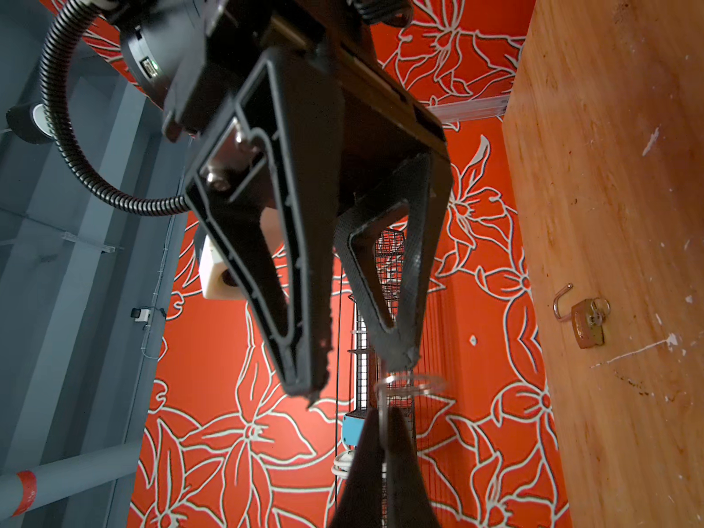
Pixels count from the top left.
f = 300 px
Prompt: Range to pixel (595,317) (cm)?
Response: Estimated at 35.8 cm.

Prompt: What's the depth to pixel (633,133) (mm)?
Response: I'd say 272 mm.

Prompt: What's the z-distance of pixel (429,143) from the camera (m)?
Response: Depth: 0.115 m.

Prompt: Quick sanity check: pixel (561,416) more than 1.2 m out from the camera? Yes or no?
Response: No.

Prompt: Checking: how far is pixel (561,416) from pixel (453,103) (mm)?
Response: I'd say 742 mm.

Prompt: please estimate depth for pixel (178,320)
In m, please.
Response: 0.870 m or so.

